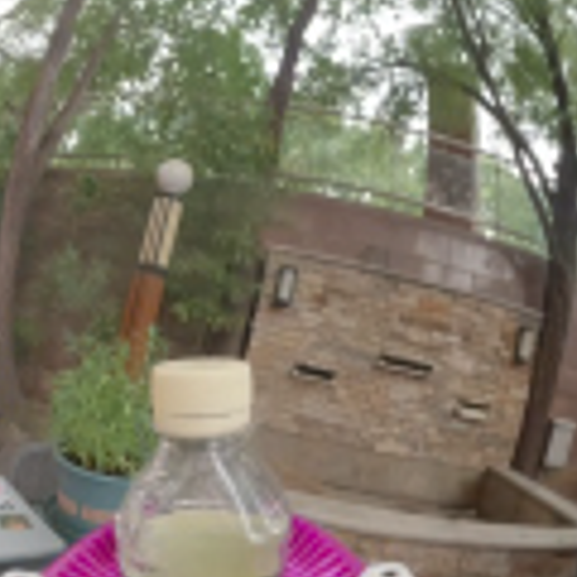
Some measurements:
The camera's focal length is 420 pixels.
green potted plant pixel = (103,415)
